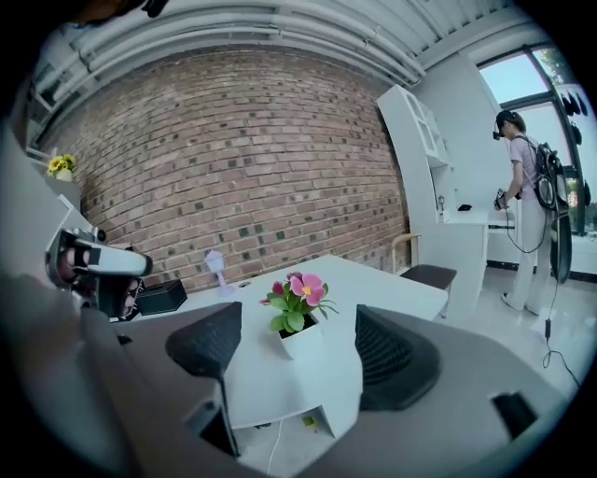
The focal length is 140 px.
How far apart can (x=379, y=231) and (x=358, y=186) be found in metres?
0.369

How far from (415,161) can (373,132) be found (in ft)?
1.399

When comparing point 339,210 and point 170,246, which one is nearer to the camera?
point 170,246

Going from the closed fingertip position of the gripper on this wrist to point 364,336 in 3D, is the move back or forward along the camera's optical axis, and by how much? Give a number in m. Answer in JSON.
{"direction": "back", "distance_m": 0.039}

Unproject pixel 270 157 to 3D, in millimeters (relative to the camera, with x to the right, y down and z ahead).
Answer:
(-164, -421, 687)

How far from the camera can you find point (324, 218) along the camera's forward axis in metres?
0.809

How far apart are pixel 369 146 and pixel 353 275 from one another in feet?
3.374

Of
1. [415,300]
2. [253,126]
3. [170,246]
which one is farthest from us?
[253,126]

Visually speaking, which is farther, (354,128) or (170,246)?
(354,128)

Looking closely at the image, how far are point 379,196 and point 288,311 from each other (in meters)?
1.073

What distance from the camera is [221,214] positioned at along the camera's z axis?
623mm

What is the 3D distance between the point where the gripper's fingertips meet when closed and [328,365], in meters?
0.187

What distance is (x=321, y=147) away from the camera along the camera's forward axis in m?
0.788

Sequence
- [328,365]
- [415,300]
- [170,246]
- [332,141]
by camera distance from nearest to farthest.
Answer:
1. [328,365]
2. [415,300]
3. [170,246]
4. [332,141]

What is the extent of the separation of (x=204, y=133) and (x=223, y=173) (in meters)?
0.263

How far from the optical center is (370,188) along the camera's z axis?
0.934m

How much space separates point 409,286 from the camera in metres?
0.322

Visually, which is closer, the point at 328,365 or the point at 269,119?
the point at 328,365

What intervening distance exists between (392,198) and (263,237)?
1.052 m

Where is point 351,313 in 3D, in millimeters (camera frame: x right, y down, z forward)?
(120, 184, 298)

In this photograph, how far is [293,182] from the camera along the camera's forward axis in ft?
2.423

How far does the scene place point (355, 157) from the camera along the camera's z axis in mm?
883

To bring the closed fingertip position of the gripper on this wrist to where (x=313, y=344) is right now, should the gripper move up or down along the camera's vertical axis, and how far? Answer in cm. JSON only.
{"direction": "down", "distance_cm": 13.8}

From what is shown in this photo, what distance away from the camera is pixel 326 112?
0.795 m

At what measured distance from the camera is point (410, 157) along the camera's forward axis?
2.798ft

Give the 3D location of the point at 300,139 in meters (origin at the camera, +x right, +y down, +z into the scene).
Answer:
(0.001, -0.573, 0.741)

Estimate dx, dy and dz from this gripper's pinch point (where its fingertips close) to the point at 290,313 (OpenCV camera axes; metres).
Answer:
(-0.007, 0.058, 0.080)
